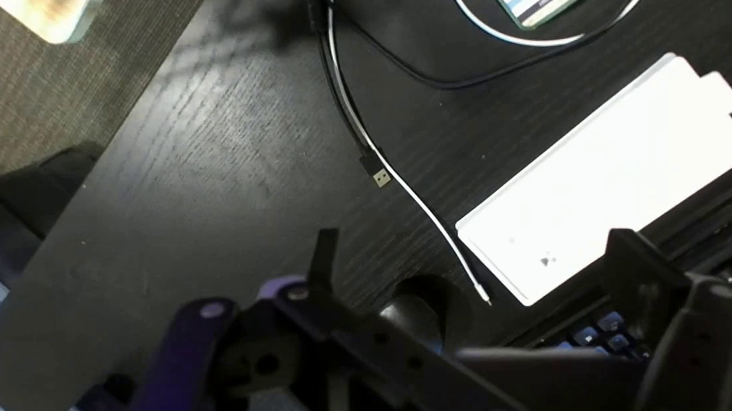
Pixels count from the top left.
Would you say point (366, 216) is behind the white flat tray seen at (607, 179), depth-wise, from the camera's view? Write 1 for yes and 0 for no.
1
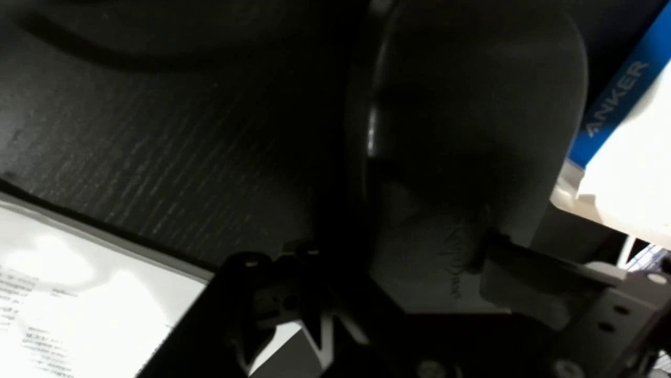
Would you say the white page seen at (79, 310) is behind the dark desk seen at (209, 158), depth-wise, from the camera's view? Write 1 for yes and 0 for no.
1
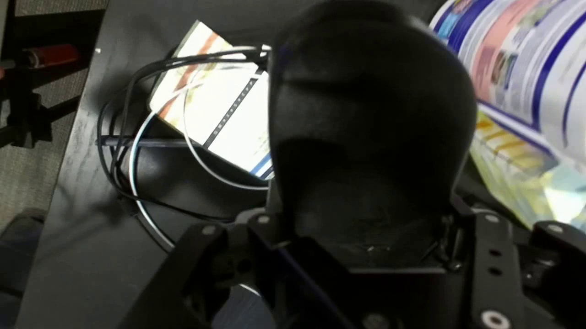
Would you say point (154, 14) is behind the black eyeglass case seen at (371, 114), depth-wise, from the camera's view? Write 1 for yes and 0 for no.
1
